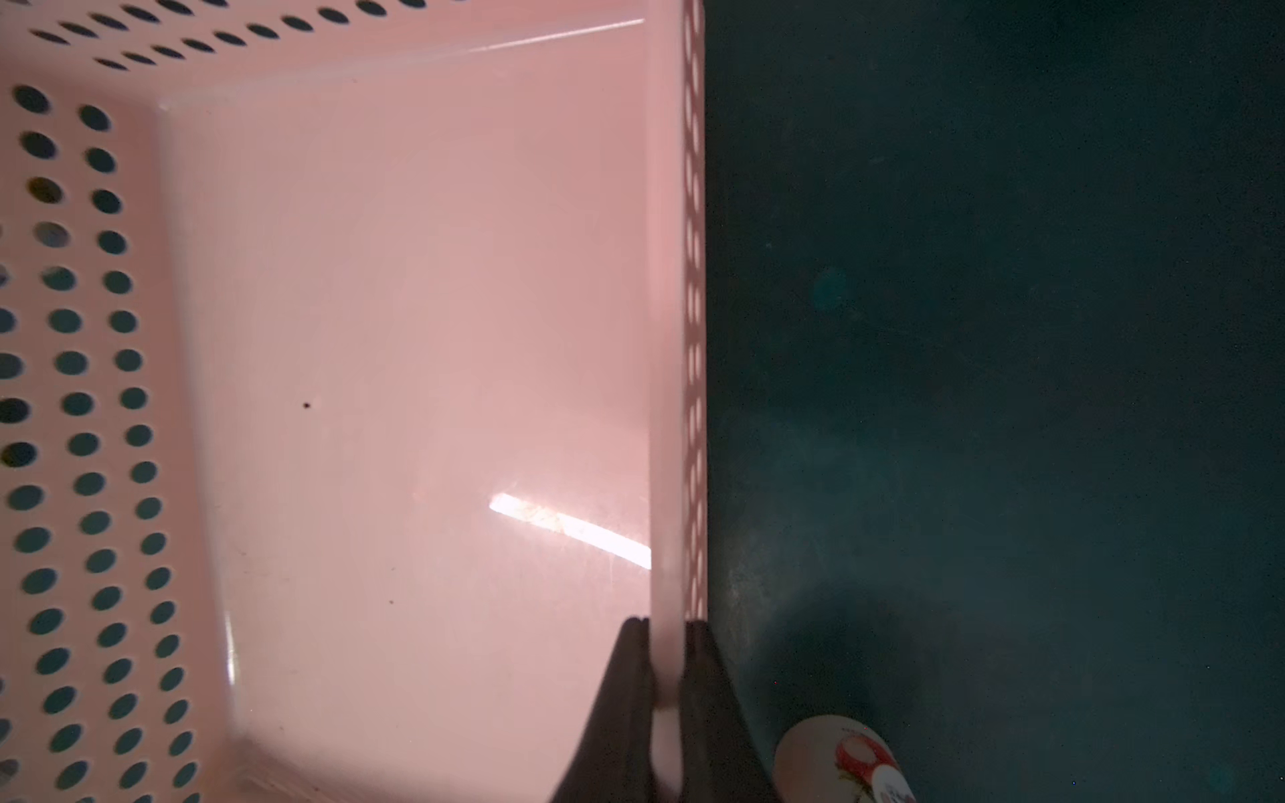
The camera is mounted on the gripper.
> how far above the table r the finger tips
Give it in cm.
8.1 centimeters
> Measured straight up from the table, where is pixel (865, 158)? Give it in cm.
0.0 centimeters
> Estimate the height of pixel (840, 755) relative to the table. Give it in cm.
1.7 centimeters
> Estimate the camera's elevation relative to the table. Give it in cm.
16.9 centimeters
